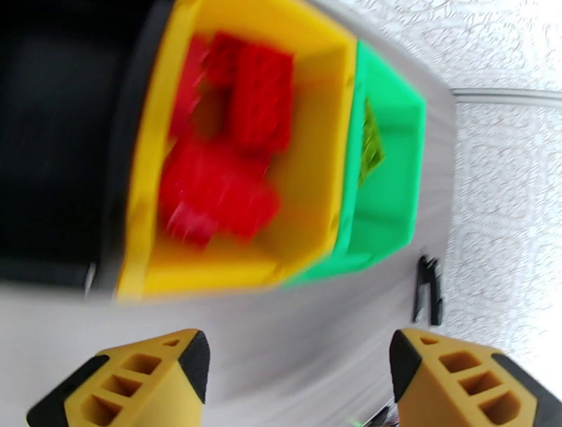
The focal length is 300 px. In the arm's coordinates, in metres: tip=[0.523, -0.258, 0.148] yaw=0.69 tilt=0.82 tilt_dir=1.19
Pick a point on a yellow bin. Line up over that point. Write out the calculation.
Yellow bin: at (211, 270)
Going straight down, the gripper lands at: (187, 283)
Error right in the image: about 0.014 m
Error up in the image: about 0.005 m
Image right, in the arm's axes = (cos(yaw), sin(yaw)) = (cos(0.69), sin(0.69)) = (0.771, 0.637)
Image up, in the arm's axes = (-sin(yaw), cos(yaw)) = (-0.637, 0.771)
Move = error right * image right + error up * image up = 0.014 * (0.771, 0.637) + 0.005 * (-0.637, 0.771) = (0.008, 0.013) m
New position = tip + move = (0.523, -0.258) + (0.008, 0.013) = (0.531, -0.245) m
Length of the move = sqrt(0.008^2 + 0.013^2) = 0.015 m
Lined up before the move (within 0.02 m)? 0.015 < 0.02, so yes
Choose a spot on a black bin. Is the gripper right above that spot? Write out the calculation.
Black bin: at (63, 141)
Going straight down, the gripper lands at: (187, 283)
Error right in the image: about -0.065 m
Error up in the image: about 0.081 m
Image right, in the arm's axes = (cos(yaw), sin(yaw)) = (cos(0.69), sin(0.69)) = (0.771, 0.637)
Image up, in the arm's axes = (-sin(yaw), cos(yaw)) = (-0.637, 0.771)
Move = error right * image right + error up * image up = -0.065 * (0.771, 0.637) + 0.081 * (-0.637, 0.771) = (-0.102, 0.021) m
New position = tip + move = (0.523, -0.258) + (-0.102, 0.021) = (0.421, -0.237) m
Length of the move = sqrt((-0.102)^2 + 0.021^2) = 0.104 m
Lined up (within 0.02 m)? 0.104 >= 0.02, so no
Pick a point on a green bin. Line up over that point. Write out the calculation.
Green bin: at (389, 175)
Going straight down, the gripper lands at: (187, 283)
Error right in the image: about 0.201 m
Error up in the image: about 0.058 m
Image right, in the arm's axes = (cos(yaw), sin(yaw)) = (cos(0.69), sin(0.69)) = (0.771, 0.637)
Image up, in the arm's axes = (-sin(yaw), cos(yaw)) = (-0.637, 0.771)
Move = error right * image right + error up * image up = 0.201 * (0.771, 0.637) + 0.058 * (-0.637, 0.771) = (0.118, 0.173) m
New position = tip + move = (0.523, -0.258) + (0.118, 0.173) = (0.641, -0.085) m
Length of the move = sqrt(0.118^2 + 0.173^2) = 0.209 m
Lined up before the move (within 0.02 m)? 0.209 >= 0.02, so no
